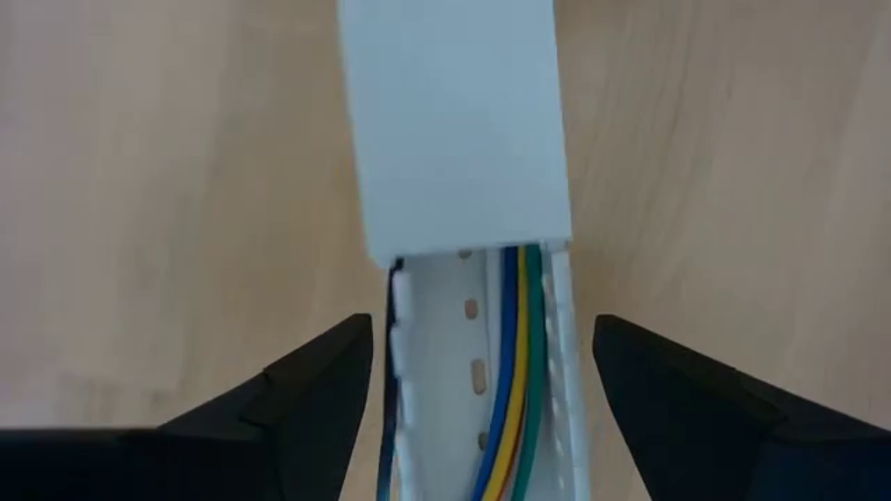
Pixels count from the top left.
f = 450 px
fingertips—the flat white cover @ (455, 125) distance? 4.9 cm
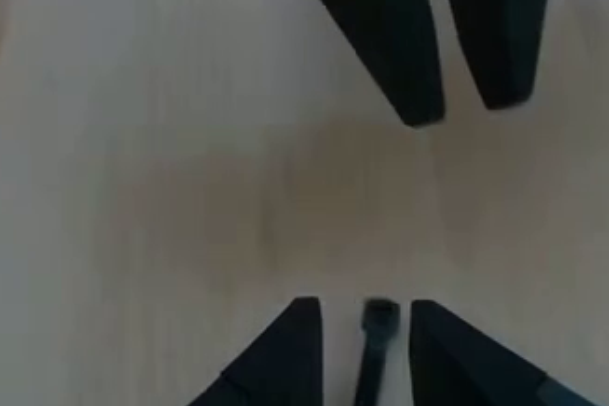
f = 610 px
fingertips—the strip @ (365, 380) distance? 2.6 cm
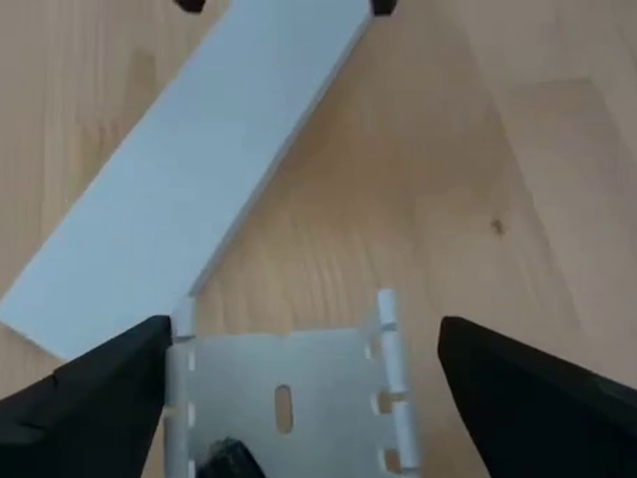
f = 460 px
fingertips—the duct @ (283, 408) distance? 3.4 cm
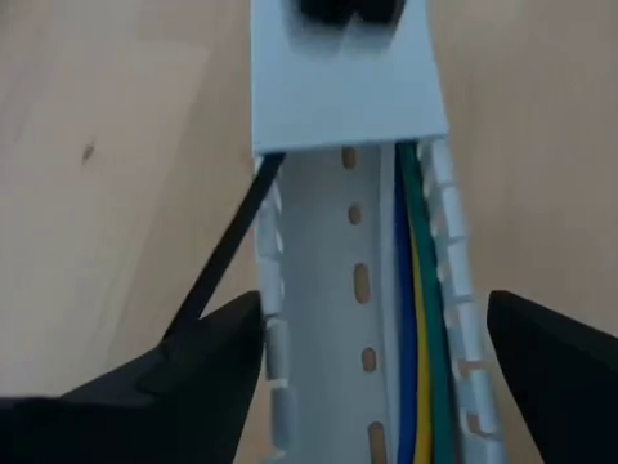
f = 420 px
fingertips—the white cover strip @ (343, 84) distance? 6.0 cm
